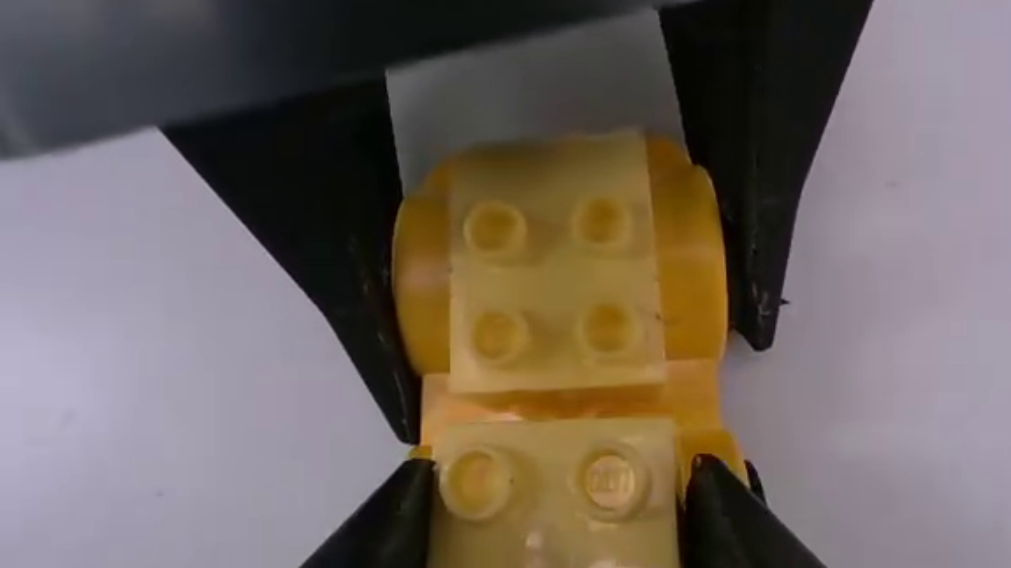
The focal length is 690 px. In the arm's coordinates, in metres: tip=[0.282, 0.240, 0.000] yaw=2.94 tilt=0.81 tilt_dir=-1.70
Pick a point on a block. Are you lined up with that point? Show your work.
Block: pixel (554, 533)
Spot straight below the gripper: (564, 496)
Offset right in the image ≈ 0.000 m
Offset up in the image ≈ -0.005 m
Image right, in the arm's axes = (cos(yaw), sin(yaw)) = (cos(2.94), sin(2.94)) = (-0.980, 0.200)
Image up, in the arm's axes = (-sin(yaw), cos(yaw)) = (-0.200, -0.980)
Move = offset right × image right + offset up × image up = 0.000 × (-0.980, 0.200) + (-0.005) × (-0.200, -0.980) = (0.001, 0.005) m
Goal = tip + move = (0.282, 0.240) + (0.001, 0.005) = (0.283, 0.245) m
Distance to move = √(0.001² + 0.005²) = 0.005 m
Lined up (within 0.02 m)? 0.005 < 0.02, so yes
